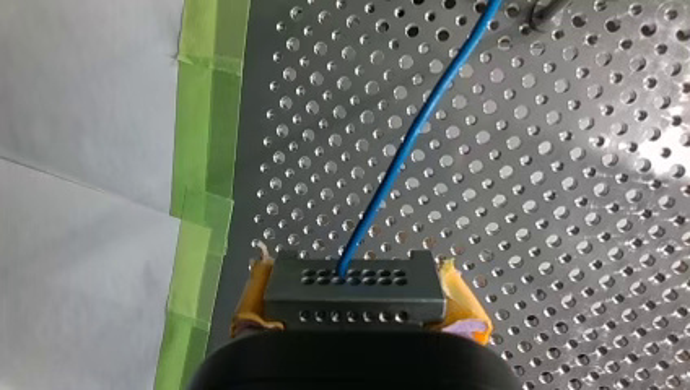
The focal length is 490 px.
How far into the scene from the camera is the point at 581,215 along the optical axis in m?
0.33

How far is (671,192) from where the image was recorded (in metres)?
0.31

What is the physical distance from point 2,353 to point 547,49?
0.55 metres

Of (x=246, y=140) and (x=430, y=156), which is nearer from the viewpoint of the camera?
(x=430, y=156)

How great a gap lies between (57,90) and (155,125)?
90 mm

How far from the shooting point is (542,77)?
31.3cm

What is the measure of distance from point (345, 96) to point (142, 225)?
7.78 inches

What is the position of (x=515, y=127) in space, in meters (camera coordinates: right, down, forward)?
(0.111, -0.054, 0.323)

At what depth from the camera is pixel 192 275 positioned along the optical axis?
0.40 m

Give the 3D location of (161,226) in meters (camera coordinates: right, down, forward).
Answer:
(-0.149, 0.014, 0.395)

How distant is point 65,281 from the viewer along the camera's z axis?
1.426 ft

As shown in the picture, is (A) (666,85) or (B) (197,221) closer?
(A) (666,85)

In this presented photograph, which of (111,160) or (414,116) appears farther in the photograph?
(111,160)

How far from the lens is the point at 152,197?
15.39 inches

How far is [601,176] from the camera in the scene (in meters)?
0.32

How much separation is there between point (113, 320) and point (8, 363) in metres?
0.15

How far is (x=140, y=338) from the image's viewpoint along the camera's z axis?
0.42m
